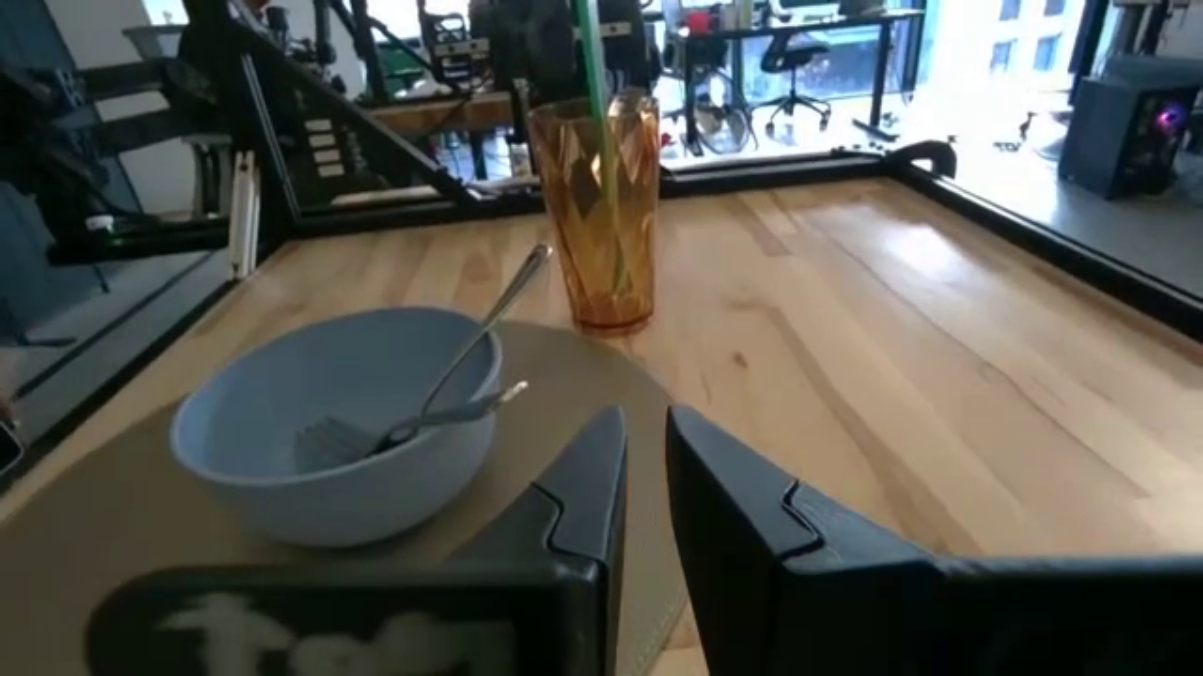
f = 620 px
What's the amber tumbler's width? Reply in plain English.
7.1 cm or so.
